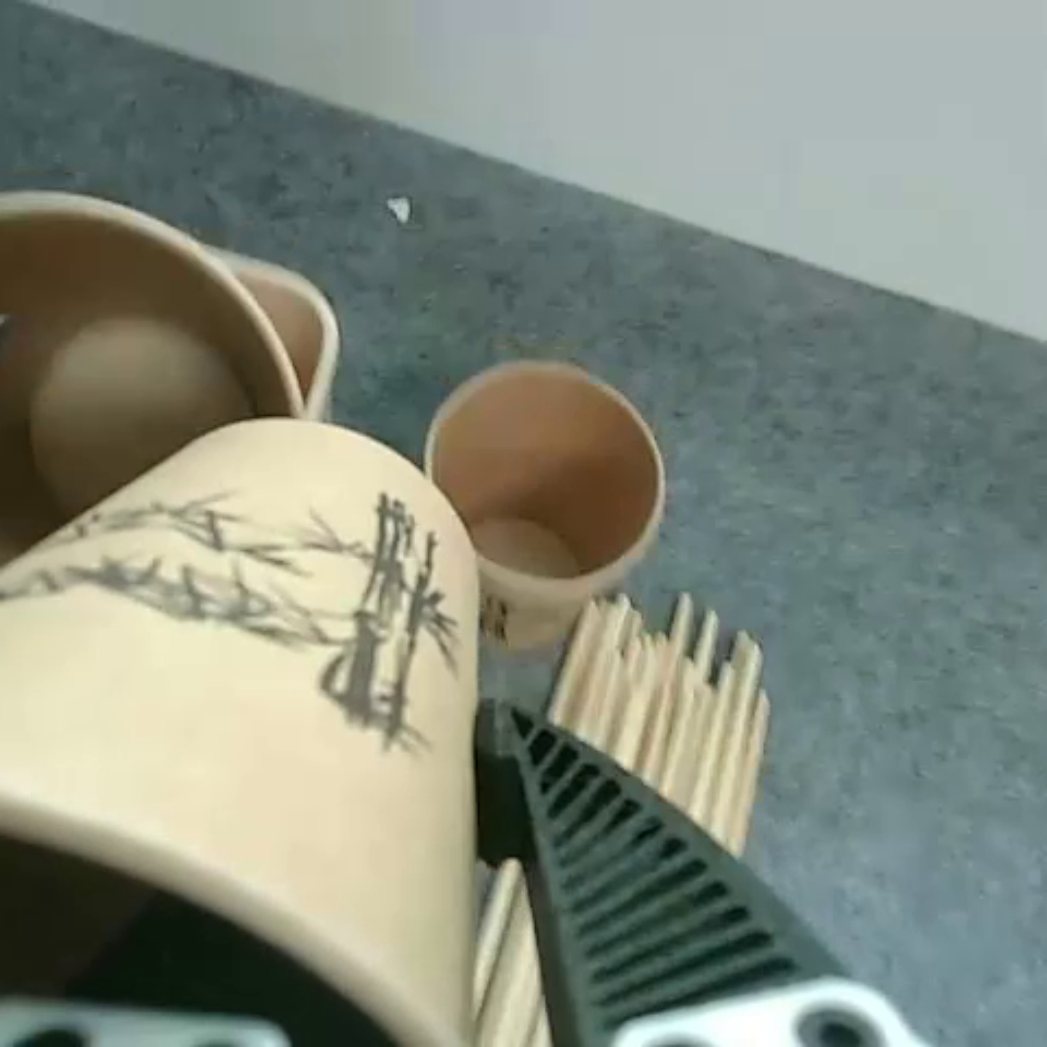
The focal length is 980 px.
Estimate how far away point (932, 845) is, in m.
0.353
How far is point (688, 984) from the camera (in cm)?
7.9
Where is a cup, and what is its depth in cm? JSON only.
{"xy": [546, 459], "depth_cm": 34.4}
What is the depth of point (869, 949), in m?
0.334
